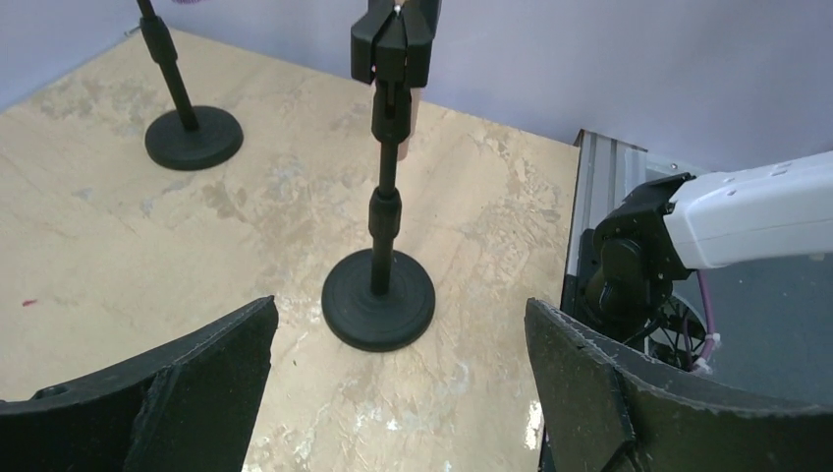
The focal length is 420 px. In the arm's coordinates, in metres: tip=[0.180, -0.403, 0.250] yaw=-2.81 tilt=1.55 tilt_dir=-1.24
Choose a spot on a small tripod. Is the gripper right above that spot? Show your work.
Small tripod: pixel (377, 297)
Spot straight below the gripper: (382, 467)
Error right in the picture ≈ -0.014 m
Error up in the picture ≈ 0.140 m
Picture right, in the arm's axes = (cos(yaw), sin(yaw)) = (cos(-2.81), sin(-2.81)) = (-0.946, -0.326)
Picture up, in the arm's axes = (-sin(yaw), cos(yaw)) = (0.326, -0.946)
Move = error right × picture right + error up × picture up = -0.014 × (-0.946, -0.326) + 0.140 × (0.326, -0.946) = (0.059, -0.128) m
Goal = tip + move = (0.180, -0.403) + (0.059, -0.128) = (0.239, -0.531) m
Length of the move = √(0.059² + (-0.128)²) = 0.141 m
Lined up (within 0.02 m)? 0.141 ≥ 0.02, so no
